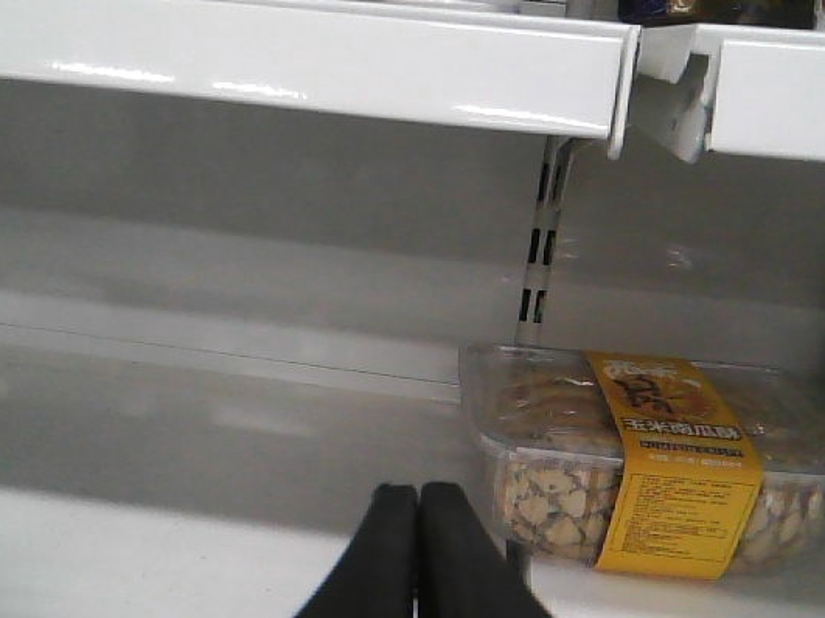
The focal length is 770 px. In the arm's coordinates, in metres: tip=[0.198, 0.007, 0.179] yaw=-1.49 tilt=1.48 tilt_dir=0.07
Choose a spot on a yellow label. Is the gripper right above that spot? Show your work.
Yellow label: at (692, 477)
Going straight down, the gripper lands: below the picture
Gap right in the picture ≈ 0.163 m
Gap up in the picture ≈ 0.238 m
Picture right, in the arm's axes = (cos(yaw), sin(yaw)) = (cos(-1.49), sin(-1.49)) = (0.081, -0.997)
Picture up, in the arm's axes = (-sin(yaw), cos(yaw)) = (0.997, 0.081)
Move = gap right × picture right + gap up × picture up = 0.163 × (0.081, -0.997) + 0.238 × (0.997, 0.081) = (0.250, -0.143) m
Goal = tip + move = (0.198, 0.007) + (0.250, -0.143) = (0.448, -0.136) m
Distance to move = √(0.250² + (-0.143)²) = 0.288 m
Lined up (within 0.02 m)? 0.288 ≥ 0.02, so no
